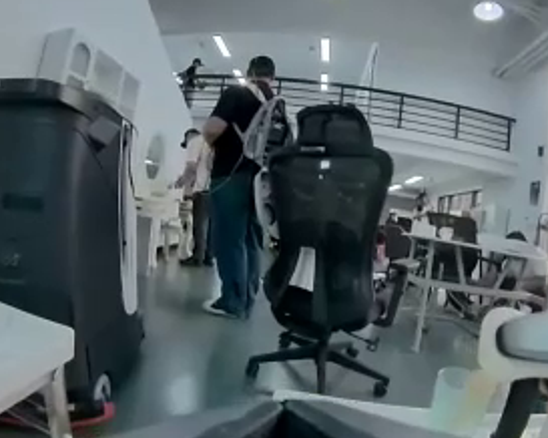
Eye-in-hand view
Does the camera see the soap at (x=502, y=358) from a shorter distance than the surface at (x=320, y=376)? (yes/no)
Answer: Yes.
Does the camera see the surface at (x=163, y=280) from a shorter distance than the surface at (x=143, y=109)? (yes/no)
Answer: Yes.
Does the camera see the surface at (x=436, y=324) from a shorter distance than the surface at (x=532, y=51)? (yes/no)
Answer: Yes.
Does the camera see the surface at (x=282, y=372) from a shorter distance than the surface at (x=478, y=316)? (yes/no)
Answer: Yes.
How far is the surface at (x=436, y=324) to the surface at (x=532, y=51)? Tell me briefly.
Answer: About 565 centimeters apart.
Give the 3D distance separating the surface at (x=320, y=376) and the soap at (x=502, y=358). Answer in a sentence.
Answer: They're about 110 centimeters apart.
